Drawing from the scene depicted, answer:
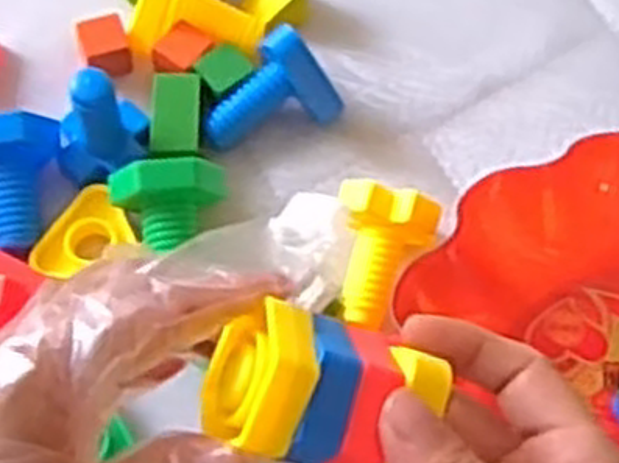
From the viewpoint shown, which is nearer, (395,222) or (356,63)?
(395,222)

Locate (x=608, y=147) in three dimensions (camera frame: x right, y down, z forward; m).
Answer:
(0.118, -0.033, 0.469)

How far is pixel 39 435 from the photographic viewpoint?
294 millimetres

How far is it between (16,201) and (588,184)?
0.230m

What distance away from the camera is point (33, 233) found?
0.473 meters

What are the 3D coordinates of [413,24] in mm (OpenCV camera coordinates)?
(47, -94, 535)

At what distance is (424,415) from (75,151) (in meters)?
0.242

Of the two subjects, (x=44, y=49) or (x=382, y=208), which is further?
(x=44, y=49)

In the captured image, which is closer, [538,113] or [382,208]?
[382,208]

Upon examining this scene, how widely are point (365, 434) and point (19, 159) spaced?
224 mm

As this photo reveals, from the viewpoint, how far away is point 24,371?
29.3cm

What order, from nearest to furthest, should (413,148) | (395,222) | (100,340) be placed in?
(100,340) < (395,222) < (413,148)

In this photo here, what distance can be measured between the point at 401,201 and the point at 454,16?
0.122 meters

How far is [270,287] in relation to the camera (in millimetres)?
310

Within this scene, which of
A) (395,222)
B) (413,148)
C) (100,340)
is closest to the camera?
(100,340)

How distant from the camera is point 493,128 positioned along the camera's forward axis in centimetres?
51.5

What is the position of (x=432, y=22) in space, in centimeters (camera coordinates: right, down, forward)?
(5.5, -9.4, 53.6)

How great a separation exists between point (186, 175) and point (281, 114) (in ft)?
0.224

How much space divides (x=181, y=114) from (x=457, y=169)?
120mm

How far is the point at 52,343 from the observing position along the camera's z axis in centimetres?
29.3

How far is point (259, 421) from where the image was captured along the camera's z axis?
29.3 cm

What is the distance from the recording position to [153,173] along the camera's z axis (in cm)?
45.3

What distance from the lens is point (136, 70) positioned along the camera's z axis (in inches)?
20.34
